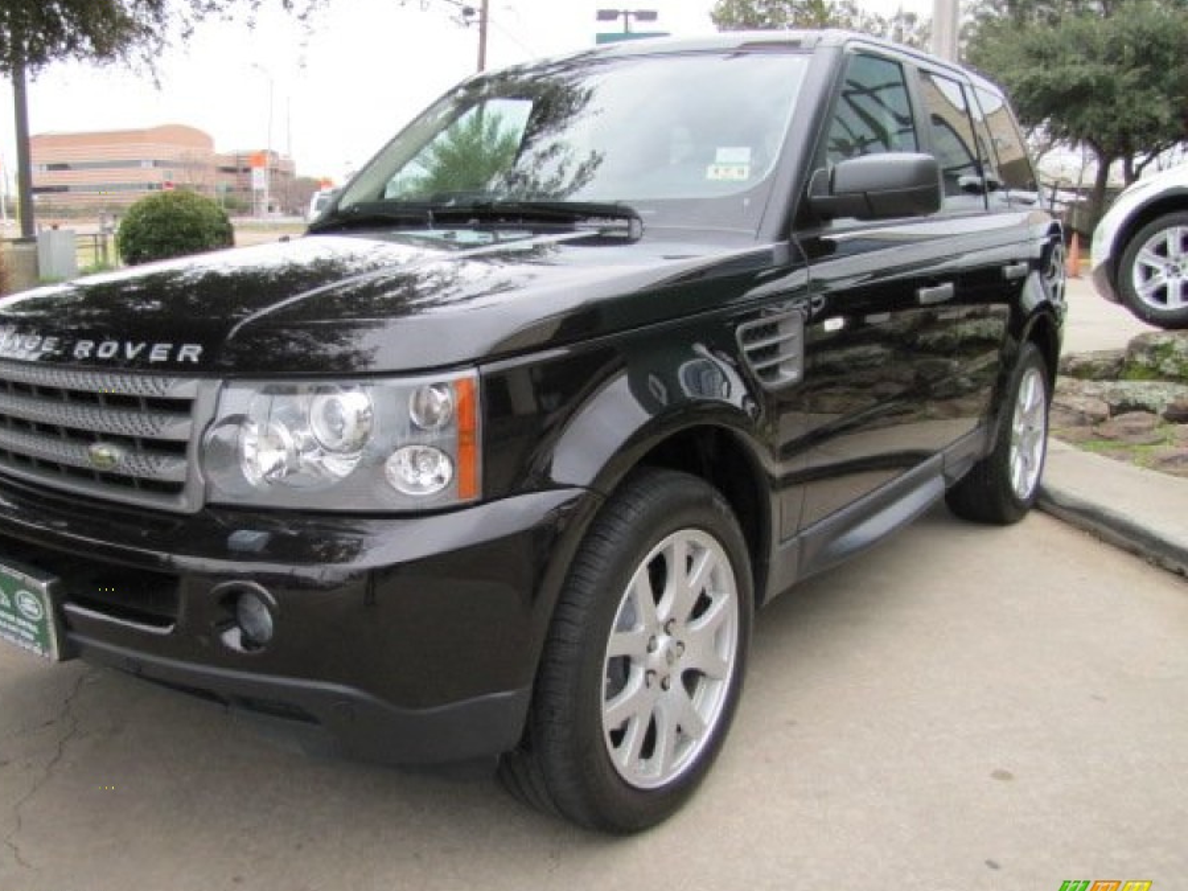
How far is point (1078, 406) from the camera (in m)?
6.391
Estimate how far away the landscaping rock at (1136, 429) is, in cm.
599.6
